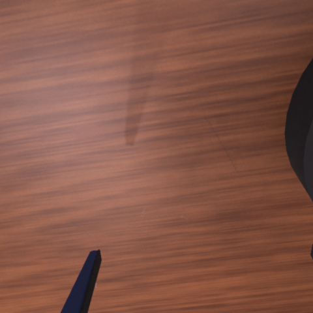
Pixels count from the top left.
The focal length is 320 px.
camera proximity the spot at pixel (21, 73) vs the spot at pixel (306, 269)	the spot at pixel (21, 73)
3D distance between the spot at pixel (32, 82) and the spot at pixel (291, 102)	4.3 inches
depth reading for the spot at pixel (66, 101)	5.5 inches
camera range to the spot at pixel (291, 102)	5.2 inches
